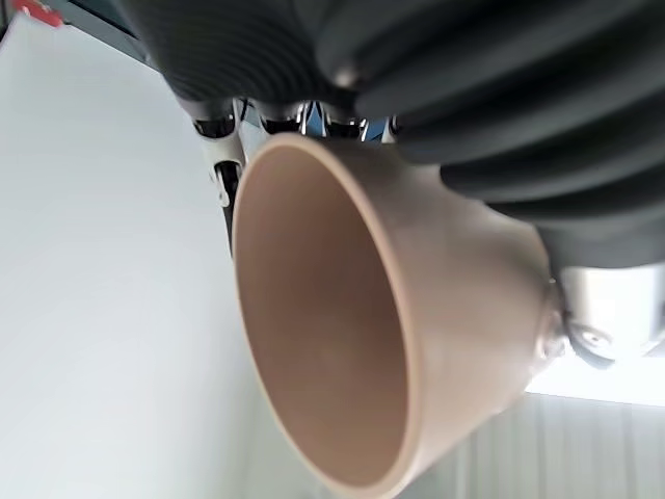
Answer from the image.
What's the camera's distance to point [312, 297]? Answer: 0.148 m
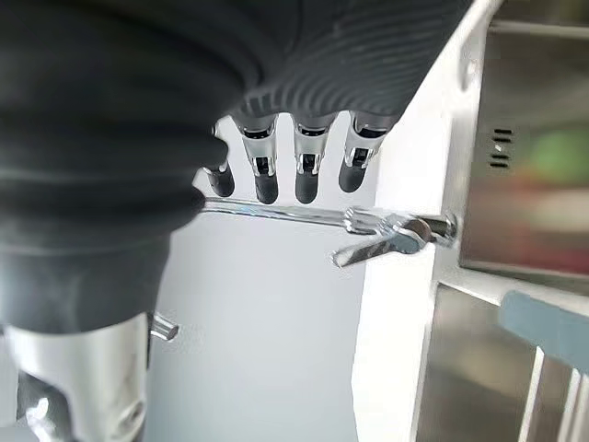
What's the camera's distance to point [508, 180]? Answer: 0.390 m
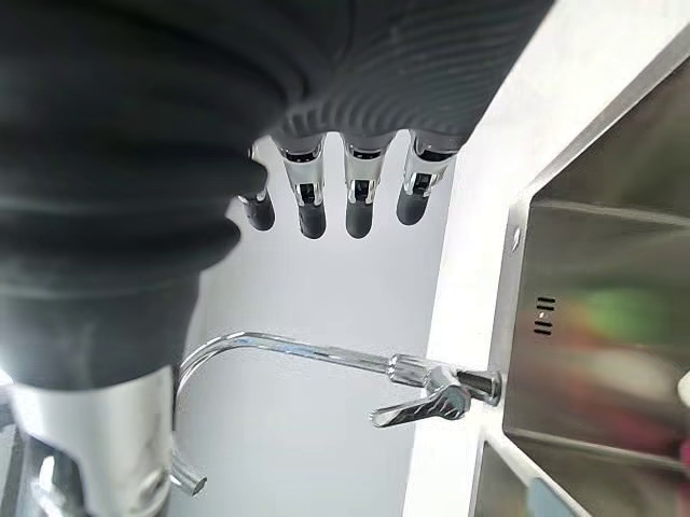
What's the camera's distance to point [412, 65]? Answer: 0.069 m
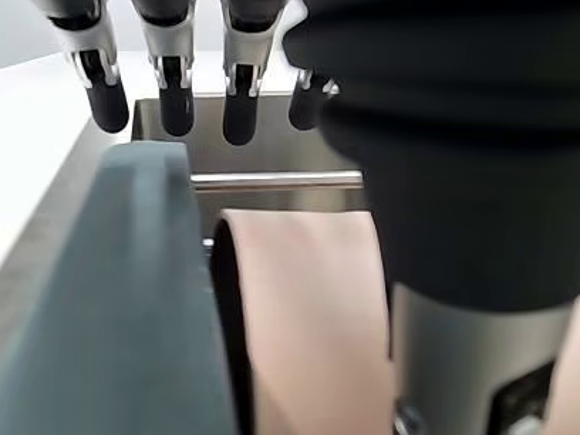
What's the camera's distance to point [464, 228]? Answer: 0.060 m
